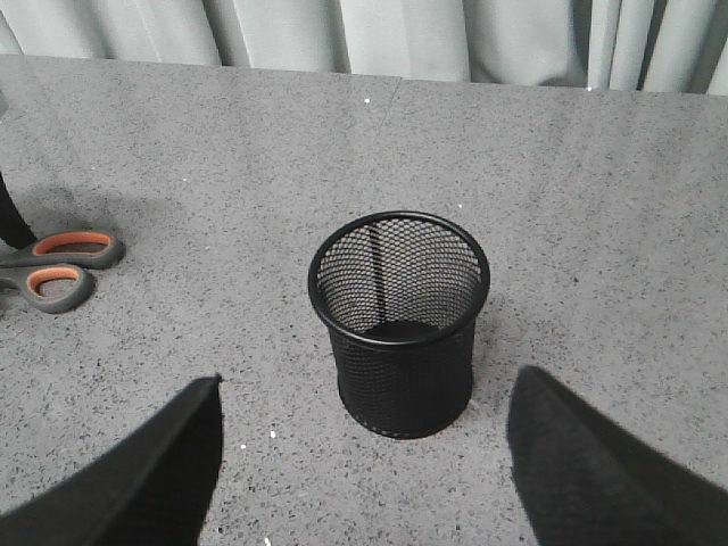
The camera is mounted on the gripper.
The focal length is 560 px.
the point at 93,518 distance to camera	7 centimetres
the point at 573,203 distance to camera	43 centimetres
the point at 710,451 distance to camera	29 centimetres
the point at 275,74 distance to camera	61 centimetres
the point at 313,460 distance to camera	31 centimetres
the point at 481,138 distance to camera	50 centimetres
